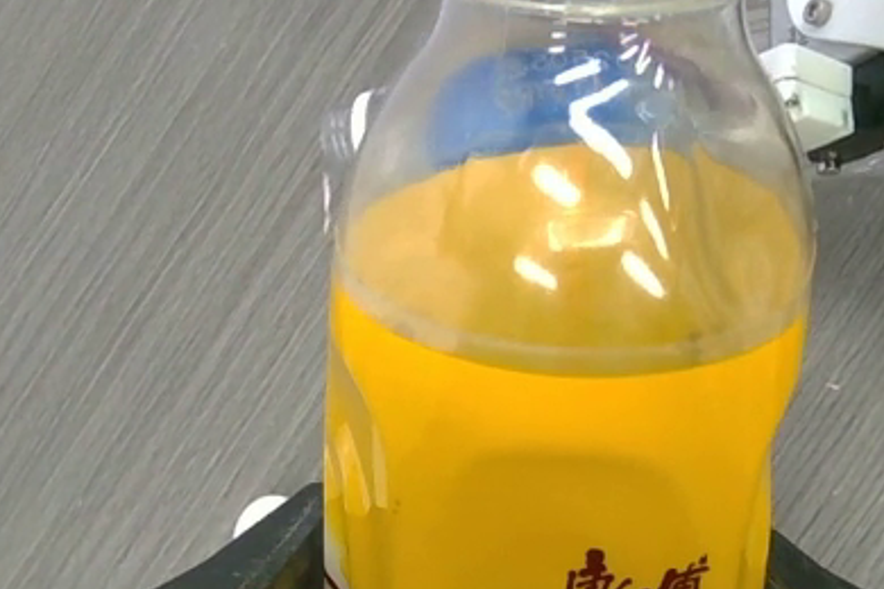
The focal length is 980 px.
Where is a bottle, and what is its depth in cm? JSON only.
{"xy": [574, 207], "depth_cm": 7.3}
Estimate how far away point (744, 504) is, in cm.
8.4
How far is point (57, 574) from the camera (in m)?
0.393
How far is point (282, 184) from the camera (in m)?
0.391
